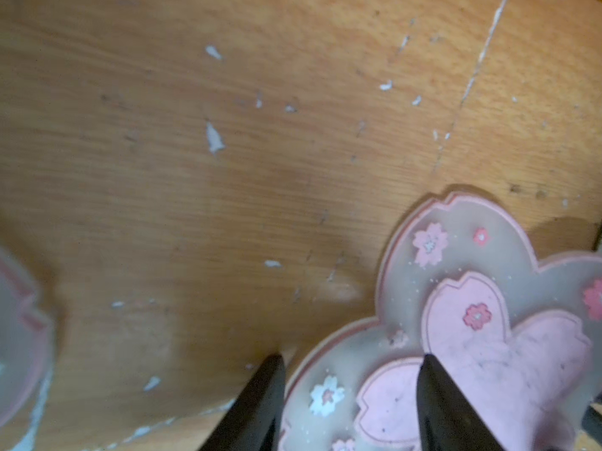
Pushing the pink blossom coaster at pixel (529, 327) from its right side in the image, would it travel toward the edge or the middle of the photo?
the middle
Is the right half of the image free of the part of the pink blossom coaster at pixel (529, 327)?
no
